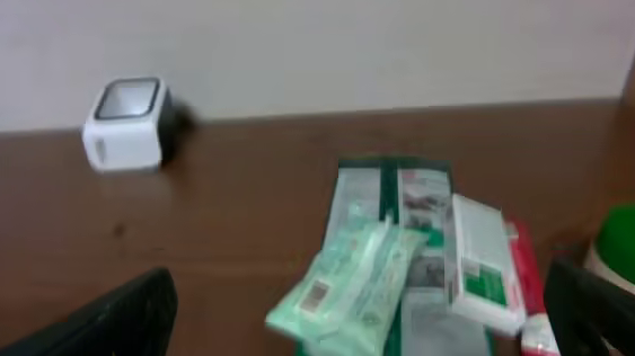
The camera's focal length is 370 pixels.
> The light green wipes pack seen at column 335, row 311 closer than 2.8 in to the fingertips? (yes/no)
no
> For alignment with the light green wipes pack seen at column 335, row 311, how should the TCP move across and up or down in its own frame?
left by 0.5 in, down by 5.0 in
